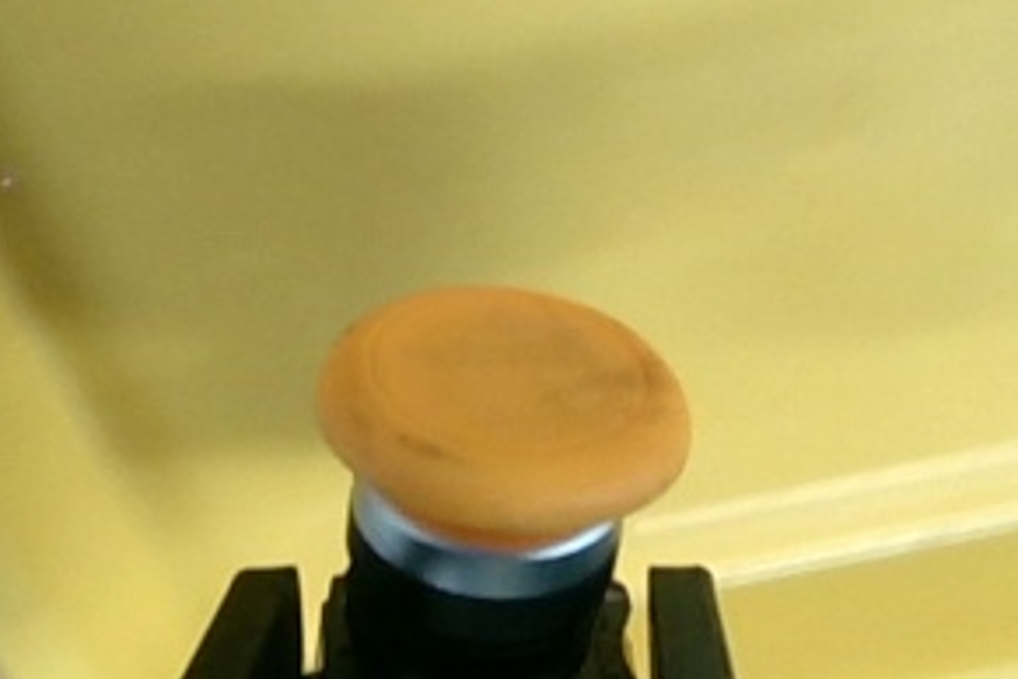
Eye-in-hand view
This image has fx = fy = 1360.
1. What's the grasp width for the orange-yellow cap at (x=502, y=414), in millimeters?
~37mm
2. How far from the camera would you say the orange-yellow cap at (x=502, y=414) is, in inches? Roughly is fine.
~5in
